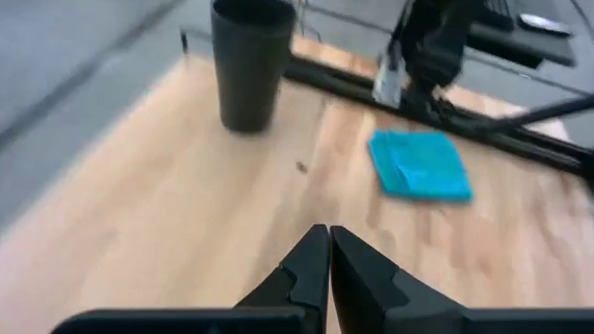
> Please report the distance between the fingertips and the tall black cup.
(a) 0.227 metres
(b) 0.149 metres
a
